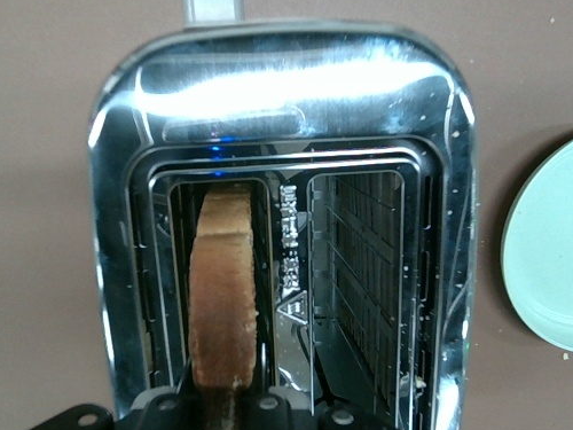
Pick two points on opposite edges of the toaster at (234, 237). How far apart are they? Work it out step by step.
Real size ≈ 14.6 cm
Opposite edges: (95, 235), (473, 241)
Size in pixels = √((473 − 95)² + (241 − 235)²) = 378 px
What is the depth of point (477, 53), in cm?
33.8
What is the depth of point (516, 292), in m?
0.367
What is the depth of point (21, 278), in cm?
35.5
